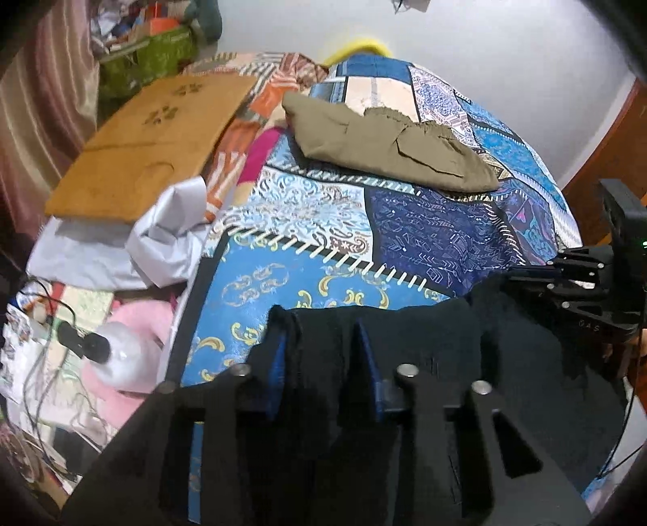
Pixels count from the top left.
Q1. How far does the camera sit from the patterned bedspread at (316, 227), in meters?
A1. 0.198

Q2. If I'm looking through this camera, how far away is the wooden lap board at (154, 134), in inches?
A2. 13.2

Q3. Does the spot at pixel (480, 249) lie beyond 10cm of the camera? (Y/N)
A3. Y

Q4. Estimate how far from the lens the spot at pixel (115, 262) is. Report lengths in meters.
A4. 0.280

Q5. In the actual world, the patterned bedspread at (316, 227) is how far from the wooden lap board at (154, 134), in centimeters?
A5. 39.5

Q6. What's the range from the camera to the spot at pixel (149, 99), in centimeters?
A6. 39.6

